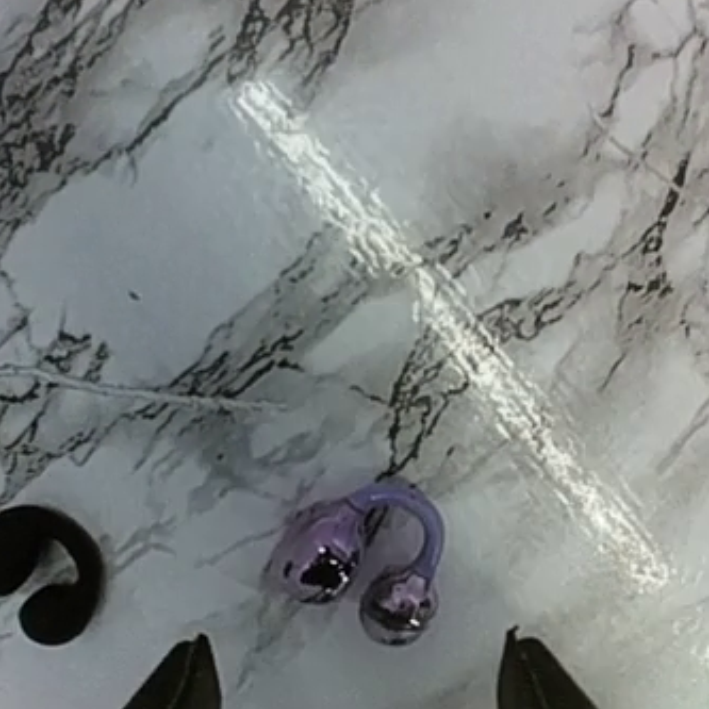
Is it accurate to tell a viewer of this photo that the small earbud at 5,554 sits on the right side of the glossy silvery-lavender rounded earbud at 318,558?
No.
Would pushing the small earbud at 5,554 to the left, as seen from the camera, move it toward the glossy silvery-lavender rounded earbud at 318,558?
No.
